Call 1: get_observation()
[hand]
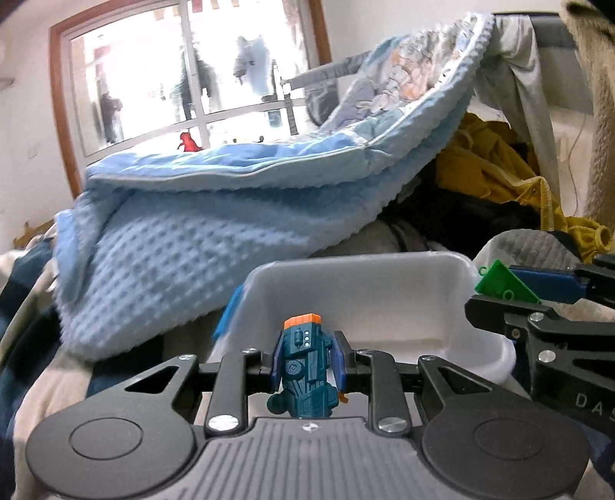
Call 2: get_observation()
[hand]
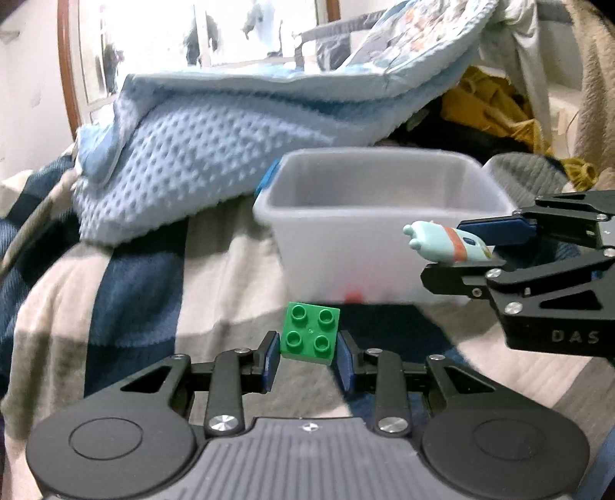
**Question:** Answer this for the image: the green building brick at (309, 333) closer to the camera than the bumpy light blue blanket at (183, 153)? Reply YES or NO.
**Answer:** YES.

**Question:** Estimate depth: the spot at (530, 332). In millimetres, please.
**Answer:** 83 mm.

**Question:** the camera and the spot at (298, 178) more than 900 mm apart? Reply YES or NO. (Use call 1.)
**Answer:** NO.

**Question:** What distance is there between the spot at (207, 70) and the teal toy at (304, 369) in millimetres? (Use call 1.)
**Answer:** 2784 mm.

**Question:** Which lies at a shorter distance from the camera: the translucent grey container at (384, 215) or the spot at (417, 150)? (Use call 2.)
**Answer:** The translucent grey container at (384, 215).

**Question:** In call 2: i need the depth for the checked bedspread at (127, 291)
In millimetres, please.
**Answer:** 326 mm.

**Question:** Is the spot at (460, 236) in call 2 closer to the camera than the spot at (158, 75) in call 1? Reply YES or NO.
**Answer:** YES.

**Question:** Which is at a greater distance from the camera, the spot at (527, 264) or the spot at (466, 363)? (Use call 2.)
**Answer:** The spot at (527, 264).

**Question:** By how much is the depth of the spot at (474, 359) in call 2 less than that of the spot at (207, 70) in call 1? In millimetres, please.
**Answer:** 1733 mm.

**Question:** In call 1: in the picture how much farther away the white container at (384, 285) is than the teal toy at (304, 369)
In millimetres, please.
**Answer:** 231 mm.

